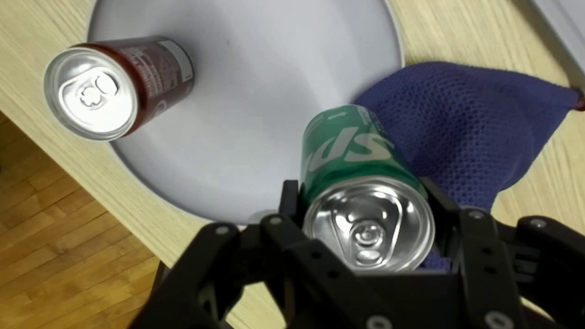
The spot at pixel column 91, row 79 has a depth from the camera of 19 centimetres.
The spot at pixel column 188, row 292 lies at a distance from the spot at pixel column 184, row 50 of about 24 centimetres.
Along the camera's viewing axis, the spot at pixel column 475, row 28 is 28 centimetres out.
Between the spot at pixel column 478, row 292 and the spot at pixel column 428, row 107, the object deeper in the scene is the spot at pixel column 428, row 107.
